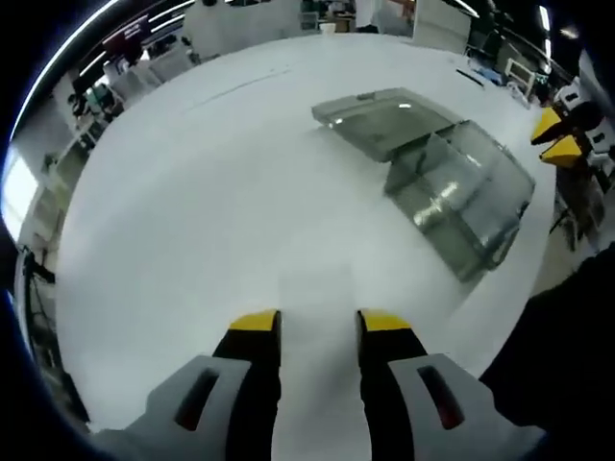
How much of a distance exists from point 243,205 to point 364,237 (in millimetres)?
114

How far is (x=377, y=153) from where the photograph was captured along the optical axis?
158 mm

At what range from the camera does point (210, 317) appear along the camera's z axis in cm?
13.5

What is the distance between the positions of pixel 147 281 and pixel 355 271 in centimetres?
20.2

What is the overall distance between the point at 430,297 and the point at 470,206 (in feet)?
0.369

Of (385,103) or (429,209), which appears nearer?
(429,209)

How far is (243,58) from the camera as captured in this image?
524 mm

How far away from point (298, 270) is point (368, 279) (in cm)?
5.4

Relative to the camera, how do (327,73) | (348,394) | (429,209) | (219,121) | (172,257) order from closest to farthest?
(348,394)
(429,209)
(172,257)
(219,121)
(327,73)

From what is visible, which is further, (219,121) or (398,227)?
(219,121)

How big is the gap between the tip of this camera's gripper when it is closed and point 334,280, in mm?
29

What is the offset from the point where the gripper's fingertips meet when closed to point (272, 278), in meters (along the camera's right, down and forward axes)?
(-0.031, -0.009, 0.026)

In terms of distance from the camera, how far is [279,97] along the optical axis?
0.965 feet

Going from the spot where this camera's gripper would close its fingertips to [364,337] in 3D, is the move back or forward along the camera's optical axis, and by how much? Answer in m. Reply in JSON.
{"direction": "back", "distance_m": 0.046}

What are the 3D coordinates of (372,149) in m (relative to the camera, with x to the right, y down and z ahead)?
(0.048, -0.063, 0.162)

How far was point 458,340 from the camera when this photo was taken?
0.113 m

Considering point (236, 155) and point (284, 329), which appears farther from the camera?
point (236, 155)

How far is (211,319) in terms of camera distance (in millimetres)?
134

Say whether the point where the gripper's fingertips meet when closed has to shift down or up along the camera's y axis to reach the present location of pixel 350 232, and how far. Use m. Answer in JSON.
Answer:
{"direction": "up", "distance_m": 0.043}

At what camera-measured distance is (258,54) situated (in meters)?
0.529

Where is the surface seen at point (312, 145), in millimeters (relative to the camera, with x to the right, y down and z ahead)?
(-4, -89, 221)

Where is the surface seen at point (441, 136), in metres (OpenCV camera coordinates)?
(0.134, -0.093, 0.174)

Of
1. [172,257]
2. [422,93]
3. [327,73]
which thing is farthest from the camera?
[327,73]

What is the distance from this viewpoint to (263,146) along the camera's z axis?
22.6 centimetres

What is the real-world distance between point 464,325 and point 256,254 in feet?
0.603

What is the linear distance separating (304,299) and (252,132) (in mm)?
219

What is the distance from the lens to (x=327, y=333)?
0.421 feet
